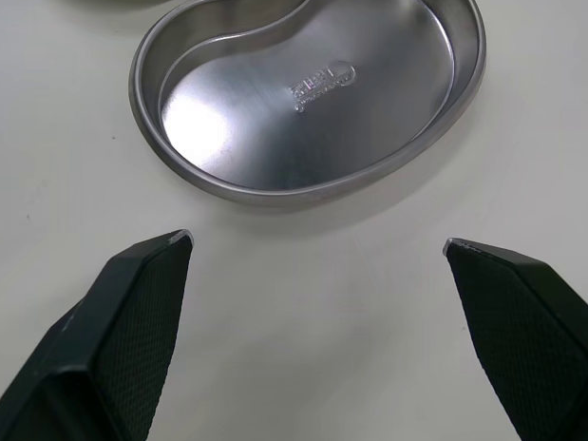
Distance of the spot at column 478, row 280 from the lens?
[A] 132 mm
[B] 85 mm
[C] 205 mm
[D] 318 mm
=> [B]
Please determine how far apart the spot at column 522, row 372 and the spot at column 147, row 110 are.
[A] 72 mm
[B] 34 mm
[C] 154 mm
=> [C]
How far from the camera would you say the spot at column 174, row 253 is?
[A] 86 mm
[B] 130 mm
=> [A]
